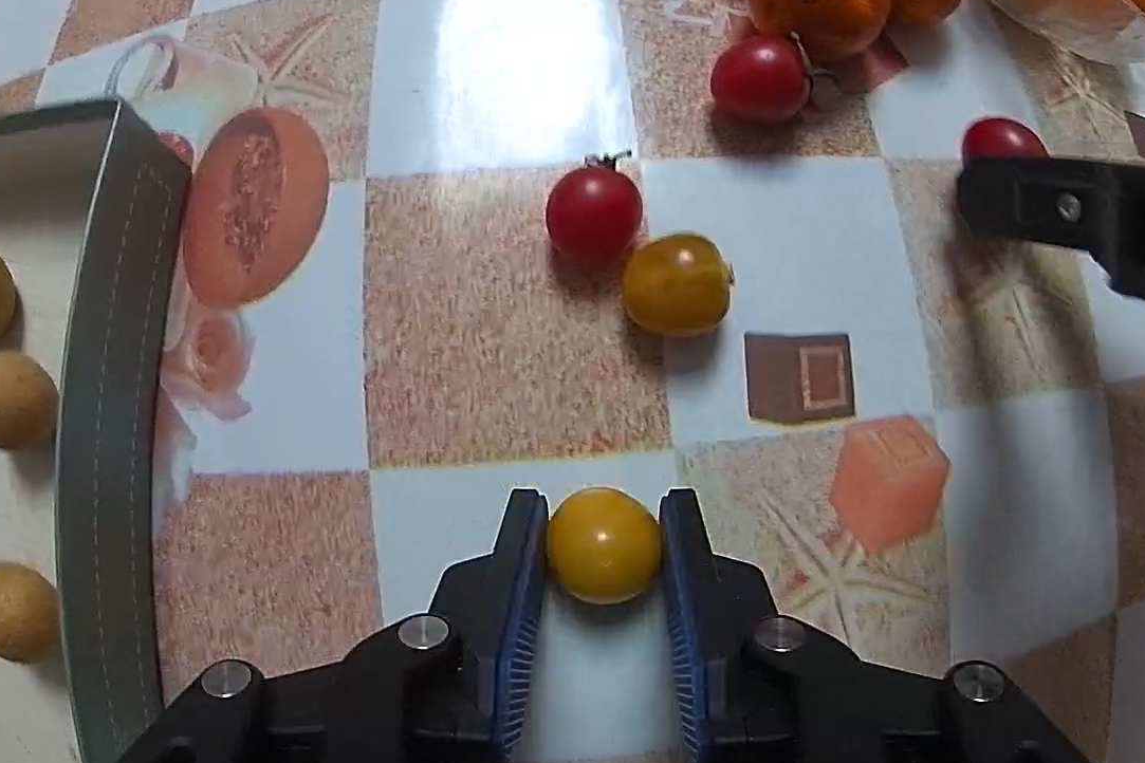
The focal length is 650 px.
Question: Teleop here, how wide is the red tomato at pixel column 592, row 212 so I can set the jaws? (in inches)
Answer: 0.8 in.

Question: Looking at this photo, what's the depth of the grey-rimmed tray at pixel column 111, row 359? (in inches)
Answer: 4.2 in.

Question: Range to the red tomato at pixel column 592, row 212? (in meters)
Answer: 0.125 m.

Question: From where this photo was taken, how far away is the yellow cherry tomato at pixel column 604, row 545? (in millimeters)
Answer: 106 mm.

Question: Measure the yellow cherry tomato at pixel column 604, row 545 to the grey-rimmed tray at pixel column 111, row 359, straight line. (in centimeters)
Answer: 10.6 cm.

